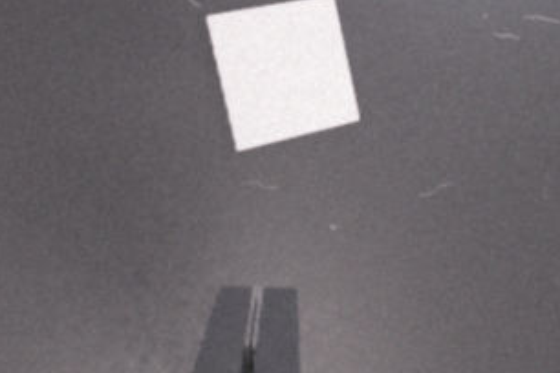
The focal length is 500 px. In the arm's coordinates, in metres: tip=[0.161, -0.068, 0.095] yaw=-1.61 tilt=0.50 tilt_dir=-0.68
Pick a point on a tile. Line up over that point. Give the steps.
Tile: at (282, 70)
Going straight down, the gripper lands at: (201, 215)
Gap right in the image ≈ 0.037 m
Gap up in the image ≈ 0.073 m
Image right, in the arm's axes = (cos(yaw), sin(yaw)) = (cos(-1.61), sin(-1.61)) = (-0.039, -0.999)
Image up, in the arm's axes = (-sin(yaw), cos(yaw)) = (0.999, -0.039)
Move = gap right × image right + gap up × image up = 0.037 × (-0.039, -0.999) + 0.073 × (0.999, -0.039) = (0.071, -0.040) m
Target = tip + move = (0.161, -0.068) + (0.071, -0.040) = (0.232, -0.108) m
Length of the move = √(0.071² + (-0.040)²) = 0.081 m
Lined up to begin with (within 0.02 m)? 0.081 ≥ 0.02, so no
